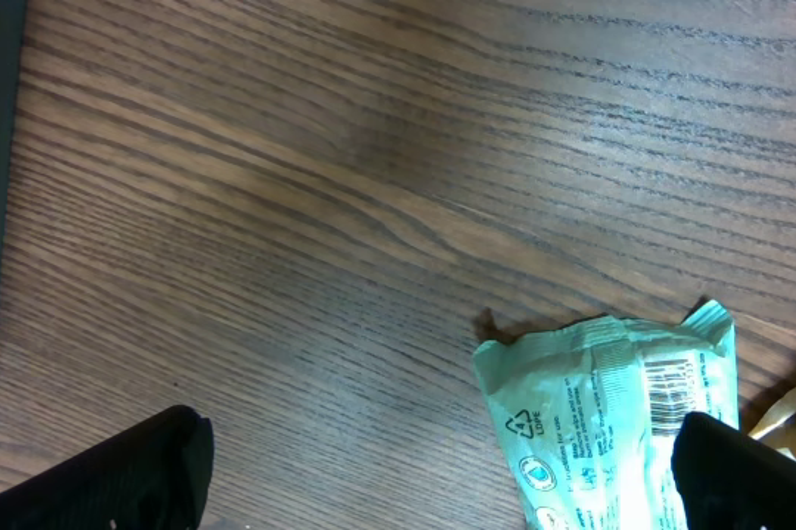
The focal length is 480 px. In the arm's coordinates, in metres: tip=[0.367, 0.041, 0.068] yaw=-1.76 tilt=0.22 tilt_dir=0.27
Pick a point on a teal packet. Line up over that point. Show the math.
Teal packet: at (594, 387)
Where the gripper would land: (451, 308)
Gap right in the picture ≈ 0.046 m
Gap up in the picture ≈ -0.016 m
Picture right, in the arm's axes = (cos(yaw), sin(yaw)) = (cos(-1.76), sin(-1.76)) = (-0.188, -0.982)
Picture up, in the arm's axes = (-sin(yaw), cos(yaw)) = (0.982, -0.188)
Move = gap right * picture right + gap up * picture up = 0.046 * (-0.188, -0.982) + (-0.016) * (0.982, -0.188) = (-0.024, -0.042) m
Goal = tip + move = (0.367, 0.041) + (-0.024, -0.042) = (0.343, -0.001) m
Length of the move = sqrt((-0.024)^2 + (-0.042)^2) = 0.048 m
Lined up already (within 0.02 m)? 0.048 >= 0.02, so no
